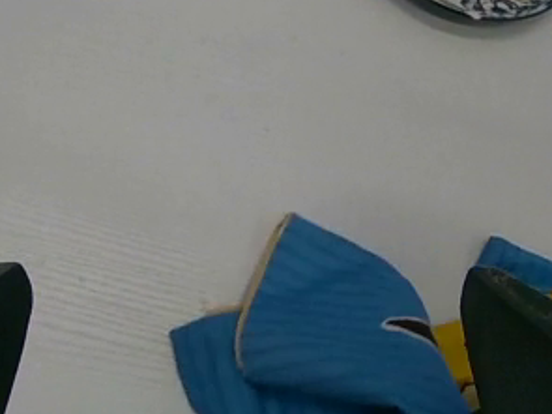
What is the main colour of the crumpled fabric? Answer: Blue
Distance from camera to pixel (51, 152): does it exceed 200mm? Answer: Yes.
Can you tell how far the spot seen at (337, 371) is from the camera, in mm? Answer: Looks like 388mm.
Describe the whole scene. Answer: A pale, nearly empty surface fills most of the view, with a folded blue cloth with a tan edge and a bit of yellow at the bottom. Dark gripper fingers show at the left and right edges. Part of a round object with a black and white pattern is visible in the top right corner.
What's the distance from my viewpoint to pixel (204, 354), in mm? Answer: That's 423mm.
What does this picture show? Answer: A folded blue cloth with some yellow on it lies on a white surface between the dark fingers of a gripper.
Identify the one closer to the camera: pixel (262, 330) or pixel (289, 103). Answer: Pixel (262, 330), by the look of it.
